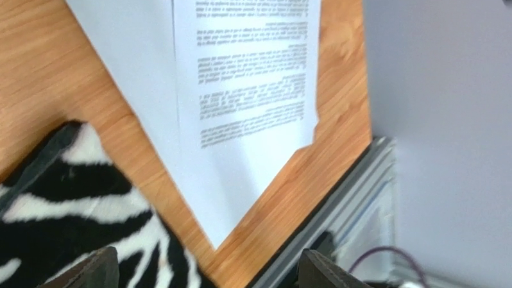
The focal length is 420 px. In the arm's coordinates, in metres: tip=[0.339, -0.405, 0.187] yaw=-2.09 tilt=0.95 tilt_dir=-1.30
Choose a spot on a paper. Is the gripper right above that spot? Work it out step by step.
Paper: at (228, 138)
Spot straight below the gripper: (45, 192)
Error right in the image: about 0.192 m
Error up in the image: about 0.017 m
Image right, in the arm's axes = (cos(yaw), sin(yaw)) = (cos(-2.09), sin(-2.09)) = (-0.496, -0.868)
Image up, in the arm's axes = (-sin(yaw), cos(yaw)) = (0.868, -0.496)
Move = error right * image right + error up * image up = 0.192 * (-0.496, -0.868) + 0.017 * (0.868, -0.496) = (-0.080, -0.175) m
Target = tip + move = (0.339, -0.405) + (-0.080, -0.175) = (0.259, -0.580) m
Distance to move = sqrt((-0.080)^2 + (-0.175)^2) = 0.192 m
Lined up (within 0.02 m)? 0.192 >= 0.02, so no
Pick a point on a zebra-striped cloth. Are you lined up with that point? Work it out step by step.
Zebra-striped cloth: at (65, 210)
Spot straight below the gripper: (45, 192)
Error right in the image: about 0.011 m
Error up in the image: about -0.012 m
Image right, in the arm's axes = (cos(yaw), sin(yaw)) = (cos(-2.09), sin(-2.09)) = (-0.496, -0.868)
Image up, in the arm's axes = (-sin(yaw), cos(yaw)) = (0.868, -0.496)
Move = error right * image right + error up * image up = 0.011 * (-0.496, -0.868) + (-0.012) * (0.868, -0.496) = (-0.016, -0.004) m
Target = tip + move = (0.339, -0.405) + (-0.016, -0.004) = (0.323, -0.409) m
Distance to move = sqrt((-0.016)^2 + (-0.004)^2) = 0.016 m
Lined up (within 0.02 m)? 0.016 < 0.02, so yes
